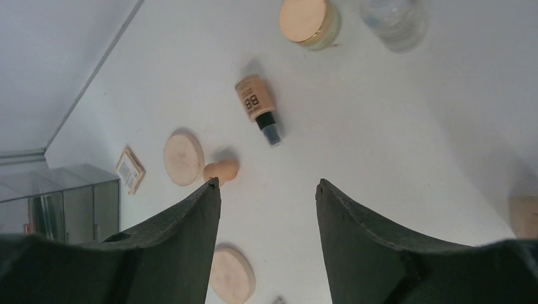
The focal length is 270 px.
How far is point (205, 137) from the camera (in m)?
0.44
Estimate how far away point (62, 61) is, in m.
0.56
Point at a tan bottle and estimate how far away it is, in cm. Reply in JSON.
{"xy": [256, 101], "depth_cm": 34.1}
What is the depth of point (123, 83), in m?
0.55
